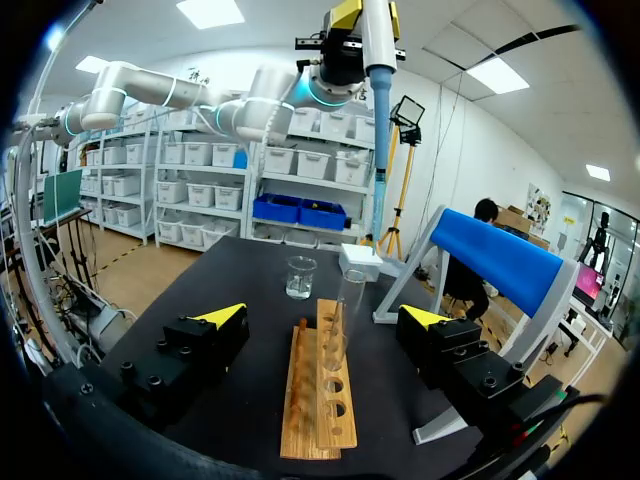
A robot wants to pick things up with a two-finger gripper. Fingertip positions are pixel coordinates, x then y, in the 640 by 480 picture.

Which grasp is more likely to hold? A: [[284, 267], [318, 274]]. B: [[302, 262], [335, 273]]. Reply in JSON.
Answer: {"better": "A", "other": "misses"}

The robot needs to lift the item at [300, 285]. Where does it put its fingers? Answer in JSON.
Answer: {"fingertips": [[281, 270], [318, 276]]}

